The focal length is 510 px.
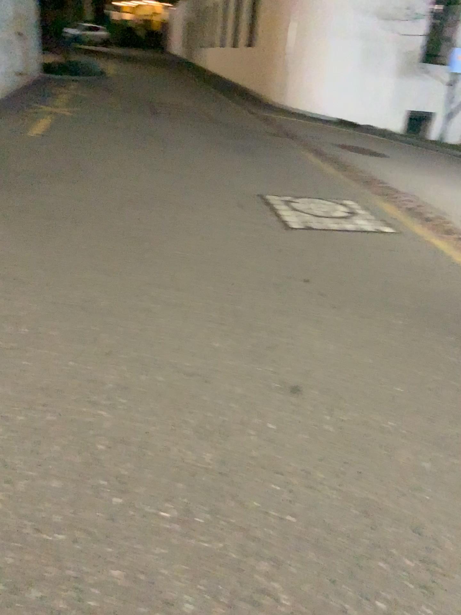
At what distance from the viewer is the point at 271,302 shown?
3168 mm

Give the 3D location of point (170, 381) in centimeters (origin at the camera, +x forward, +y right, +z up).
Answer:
(230, -27, -37)

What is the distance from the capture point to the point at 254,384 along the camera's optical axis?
93.3 inches

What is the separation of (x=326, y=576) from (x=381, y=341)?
1.61 m

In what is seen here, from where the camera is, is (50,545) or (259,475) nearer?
(50,545)

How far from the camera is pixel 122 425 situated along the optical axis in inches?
78.7

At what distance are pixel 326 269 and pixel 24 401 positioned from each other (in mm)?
2417

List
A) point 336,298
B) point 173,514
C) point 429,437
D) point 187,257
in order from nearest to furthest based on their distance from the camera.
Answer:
point 173,514 < point 429,437 < point 336,298 < point 187,257

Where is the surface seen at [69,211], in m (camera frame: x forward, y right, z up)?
(4.12, -1.29, 0.72)

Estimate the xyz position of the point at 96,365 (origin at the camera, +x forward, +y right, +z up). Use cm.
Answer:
(233, -61, -29)

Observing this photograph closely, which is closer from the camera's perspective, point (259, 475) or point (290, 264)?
point (259, 475)

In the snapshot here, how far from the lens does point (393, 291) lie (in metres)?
3.60

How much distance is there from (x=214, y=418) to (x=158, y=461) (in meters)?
0.34

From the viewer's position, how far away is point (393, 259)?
13.7ft

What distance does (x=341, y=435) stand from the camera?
6.99 ft

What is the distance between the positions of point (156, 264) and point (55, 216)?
1100 mm

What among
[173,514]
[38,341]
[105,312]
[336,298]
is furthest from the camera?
[336,298]

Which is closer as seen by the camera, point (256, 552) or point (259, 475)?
point (256, 552)

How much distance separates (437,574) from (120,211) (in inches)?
139

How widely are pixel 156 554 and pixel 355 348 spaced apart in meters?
1.65

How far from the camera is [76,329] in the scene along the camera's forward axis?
2574mm

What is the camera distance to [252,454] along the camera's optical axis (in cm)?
196

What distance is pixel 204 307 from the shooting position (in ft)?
9.82
